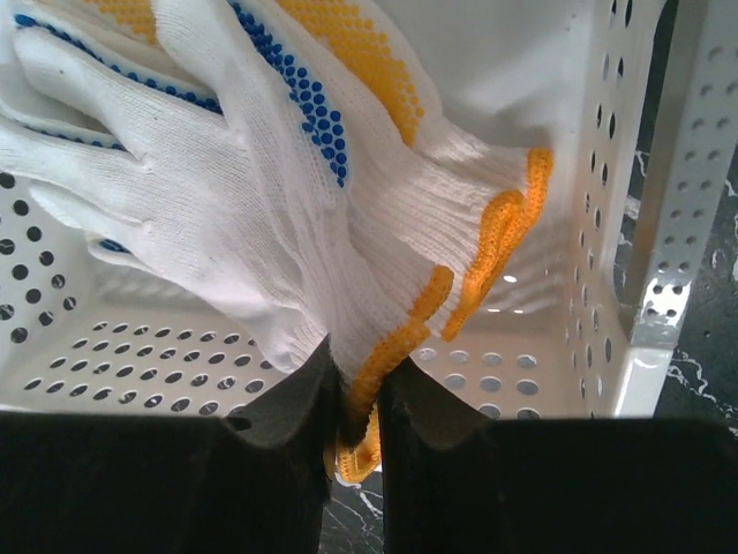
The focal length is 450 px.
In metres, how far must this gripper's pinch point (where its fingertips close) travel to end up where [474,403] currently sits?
0.067

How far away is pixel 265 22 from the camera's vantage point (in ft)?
0.414

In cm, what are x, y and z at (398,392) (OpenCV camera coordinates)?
(0.6, 2.2, 9.1)

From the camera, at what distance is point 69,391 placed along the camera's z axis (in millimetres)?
220

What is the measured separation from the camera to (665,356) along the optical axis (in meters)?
0.116

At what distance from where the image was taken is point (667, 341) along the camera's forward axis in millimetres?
114

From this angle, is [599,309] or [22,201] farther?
[22,201]

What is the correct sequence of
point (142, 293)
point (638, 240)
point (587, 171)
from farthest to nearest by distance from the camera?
point (142, 293)
point (587, 171)
point (638, 240)

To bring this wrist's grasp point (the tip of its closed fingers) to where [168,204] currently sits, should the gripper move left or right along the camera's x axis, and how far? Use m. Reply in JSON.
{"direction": "left", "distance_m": 0.063}

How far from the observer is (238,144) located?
129 mm

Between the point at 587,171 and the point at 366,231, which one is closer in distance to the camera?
the point at 366,231

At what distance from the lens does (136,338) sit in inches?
9.85

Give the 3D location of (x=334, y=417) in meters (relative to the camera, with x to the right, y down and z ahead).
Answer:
(-0.007, 0.029, 0.097)

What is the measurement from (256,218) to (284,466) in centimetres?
10.2

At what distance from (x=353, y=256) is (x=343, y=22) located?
77 mm

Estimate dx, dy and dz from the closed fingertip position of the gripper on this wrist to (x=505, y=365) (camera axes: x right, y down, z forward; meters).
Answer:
(0.063, 0.018, 0.053)

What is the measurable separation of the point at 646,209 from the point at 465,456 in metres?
0.097

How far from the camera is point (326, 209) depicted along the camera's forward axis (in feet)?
0.398

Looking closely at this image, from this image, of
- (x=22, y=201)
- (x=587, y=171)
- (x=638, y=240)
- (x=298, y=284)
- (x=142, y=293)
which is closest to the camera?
(x=638, y=240)

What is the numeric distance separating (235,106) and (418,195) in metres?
0.066

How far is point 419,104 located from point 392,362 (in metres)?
0.088

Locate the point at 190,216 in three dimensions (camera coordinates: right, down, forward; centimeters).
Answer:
(-5.8, -2.1, 14.6)

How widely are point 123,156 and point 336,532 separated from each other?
0.323 meters

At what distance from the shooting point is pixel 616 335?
0.423 feet

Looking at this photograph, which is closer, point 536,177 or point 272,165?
point 272,165

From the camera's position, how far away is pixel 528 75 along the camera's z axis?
0.534 feet

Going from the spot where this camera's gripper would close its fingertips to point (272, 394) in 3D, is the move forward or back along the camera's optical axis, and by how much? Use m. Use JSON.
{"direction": "back", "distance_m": 0.058}
